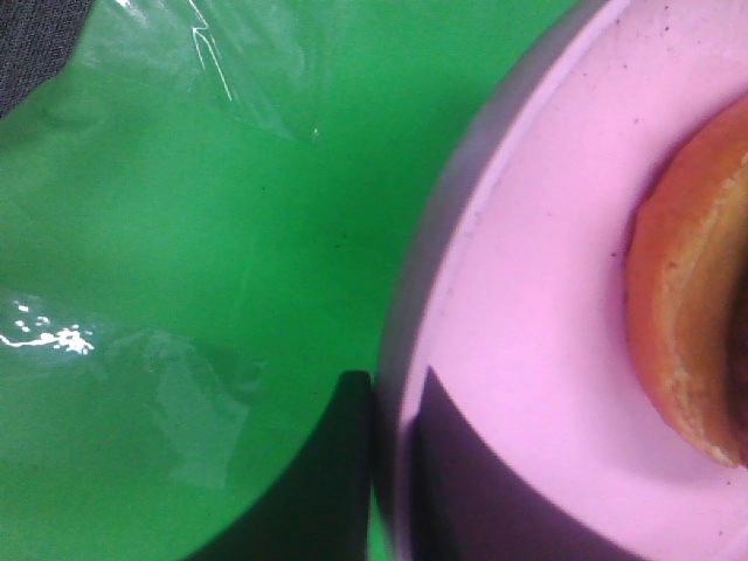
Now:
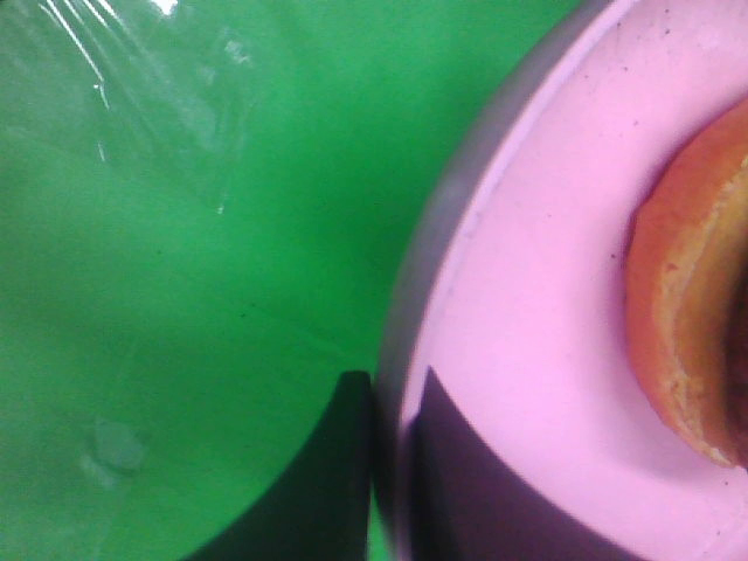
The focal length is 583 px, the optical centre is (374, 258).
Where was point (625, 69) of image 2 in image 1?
moved
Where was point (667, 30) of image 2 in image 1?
moved
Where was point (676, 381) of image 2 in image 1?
moved
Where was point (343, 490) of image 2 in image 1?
on the gripper
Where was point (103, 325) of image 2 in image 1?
[218, 260]
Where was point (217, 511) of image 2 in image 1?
hidden
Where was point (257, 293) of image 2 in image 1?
[346, 225]
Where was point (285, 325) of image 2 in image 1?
[371, 254]
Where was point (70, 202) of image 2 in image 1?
[186, 144]
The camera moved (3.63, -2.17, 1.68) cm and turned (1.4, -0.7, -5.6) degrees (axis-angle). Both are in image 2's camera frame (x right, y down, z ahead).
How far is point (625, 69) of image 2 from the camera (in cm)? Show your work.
In image 1: it moved, so can't triangulate
Depth ≈ 11.7 cm
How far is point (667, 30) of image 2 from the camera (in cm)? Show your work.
In image 1: it moved, so can't triangulate
Depth ≈ 11.7 cm
